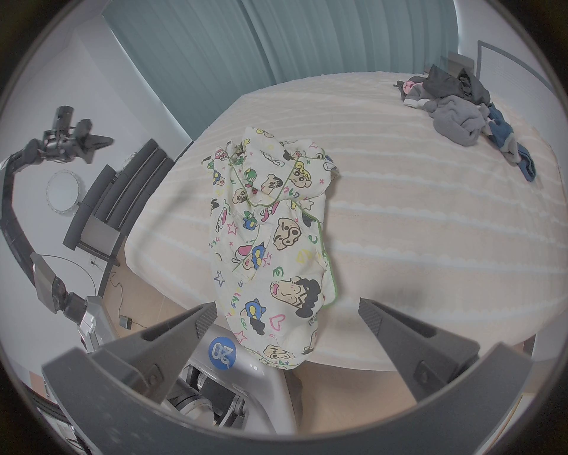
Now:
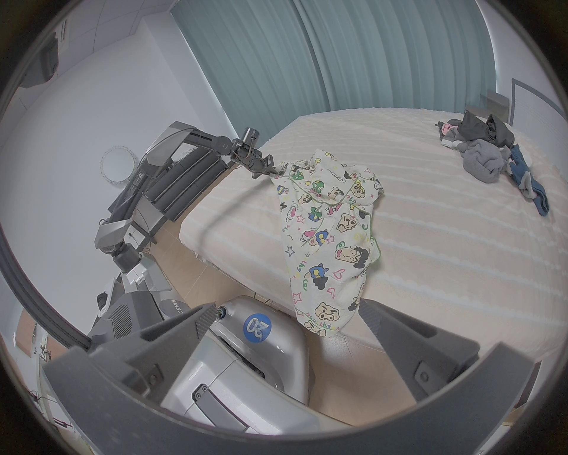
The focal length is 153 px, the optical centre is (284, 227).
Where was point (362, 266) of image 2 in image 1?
[309, 313]
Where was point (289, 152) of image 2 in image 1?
[226, 137]
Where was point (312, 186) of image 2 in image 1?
[244, 177]
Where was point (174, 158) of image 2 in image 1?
[116, 168]
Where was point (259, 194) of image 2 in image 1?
[189, 200]
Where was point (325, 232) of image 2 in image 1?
[262, 247]
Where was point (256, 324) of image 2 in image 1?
[220, 349]
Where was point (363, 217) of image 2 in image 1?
[308, 224]
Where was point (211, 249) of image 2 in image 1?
[148, 275]
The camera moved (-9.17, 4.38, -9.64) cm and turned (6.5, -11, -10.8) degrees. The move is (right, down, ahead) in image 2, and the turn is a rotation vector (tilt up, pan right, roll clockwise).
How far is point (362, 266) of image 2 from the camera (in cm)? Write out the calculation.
In image 1: (309, 313)
Lens distortion: too large to triangulate
Estimated depth ≈ 22.1 cm
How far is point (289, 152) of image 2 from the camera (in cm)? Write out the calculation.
In image 1: (226, 137)
Lens distortion: too large to triangulate
Estimated depth ≈ 75.7 cm
